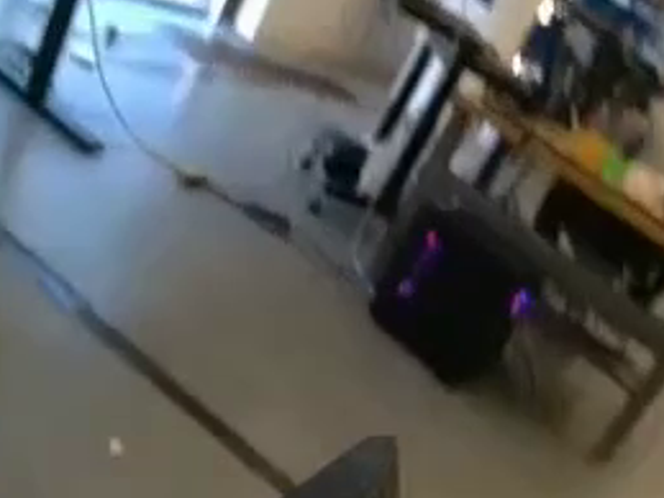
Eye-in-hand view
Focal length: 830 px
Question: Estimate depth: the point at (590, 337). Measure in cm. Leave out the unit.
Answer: 327.6

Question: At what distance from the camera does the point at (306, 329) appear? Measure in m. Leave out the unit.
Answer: 2.895

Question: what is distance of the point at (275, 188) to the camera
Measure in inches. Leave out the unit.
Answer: 150.4

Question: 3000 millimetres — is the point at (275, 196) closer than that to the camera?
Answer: No

